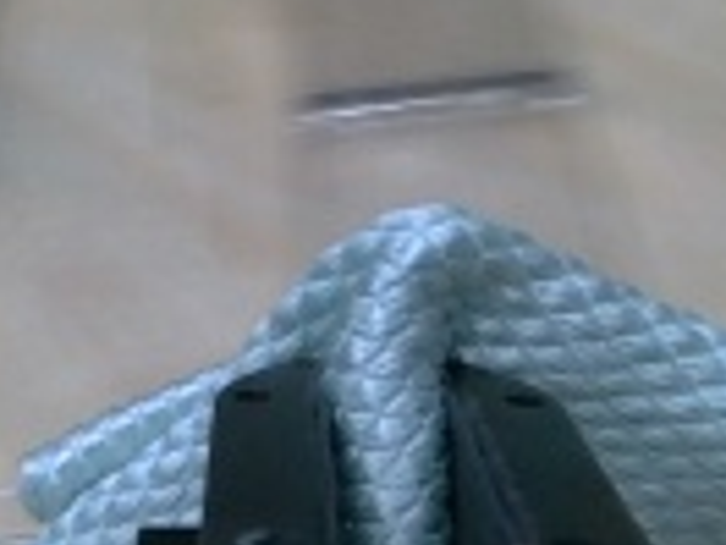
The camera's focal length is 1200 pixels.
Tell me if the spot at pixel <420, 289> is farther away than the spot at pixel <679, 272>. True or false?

False

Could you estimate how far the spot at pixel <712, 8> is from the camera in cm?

About 20.9 centimeters

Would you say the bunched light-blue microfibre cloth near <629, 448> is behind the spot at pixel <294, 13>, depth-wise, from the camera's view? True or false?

False

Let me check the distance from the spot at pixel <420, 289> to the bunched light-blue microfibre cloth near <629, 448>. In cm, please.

About 2.3 centimeters

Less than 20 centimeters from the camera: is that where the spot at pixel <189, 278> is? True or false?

True

